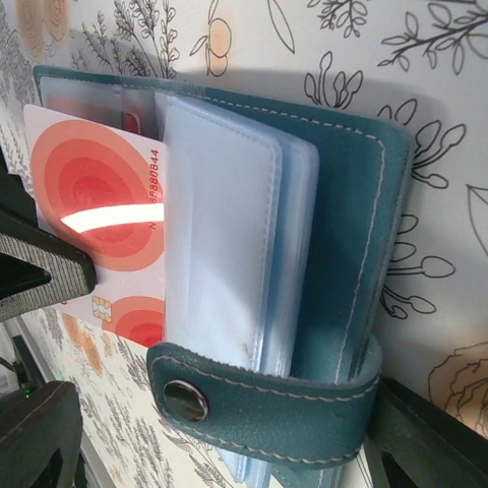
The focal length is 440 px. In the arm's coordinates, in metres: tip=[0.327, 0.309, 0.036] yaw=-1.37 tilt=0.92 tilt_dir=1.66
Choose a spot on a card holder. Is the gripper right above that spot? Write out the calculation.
Card holder: pixel (289, 421)
Spot straight below the gripper: (266, 382)
Error right in the image: about 0.022 m
Error up in the image: about 0.011 m, after correcting for the viewing angle (in raw pixels, the point is below the landing spot)
Image right, in the arm's axes = (cos(yaw), sin(yaw)) = (cos(-1.37), sin(-1.37)) = (0.199, -0.980)
Image up, in the arm's axes = (-sin(yaw), cos(yaw)) = (0.980, 0.199)
Move = error right * image right + error up * image up = 0.022 * (0.199, -0.980) + 0.011 * (0.980, 0.199) = (0.015, -0.019) m
New position = tip + move = (0.327, 0.309) + (0.015, -0.019) = (0.342, 0.290) m
Distance to move = sqrt(0.015^2 + (-0.019)^2) = 0.024 m
Lined up (within 0.02 m)? 0.024 >= 0.02, so no
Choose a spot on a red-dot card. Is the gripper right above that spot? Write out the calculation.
Red-dot card: pixel (97, 165)
Spot straight below the gripper: (266, 382)
Error right in the image: about -0.071 m
Error up in the image: about 0.043 m
Image right, in the arm's axes = (cos(yaw), sin(yaw)) = (cos(-1.37), sin(-1.37)) = (0.199, -0.980)
Image up, in the arm's axes = (-sin(yaw), cos(yaw)) = (0.980, 0.199)
Move = error right * image right + error up * image up = -0.071 * (0.199, -0.980) + 0.043 * (0.980, 0.199) = (0.028, 0.078) m
New position = tip + move = (0.327, 0.309) + (0.028, 0.078) = (0.355, 0.387) m
Distance to move = sqrt(0.028^2 + 0.078^2) = 0.083 m
Lined up (within 0.02 m)? 0.083 >= 0.02, so no
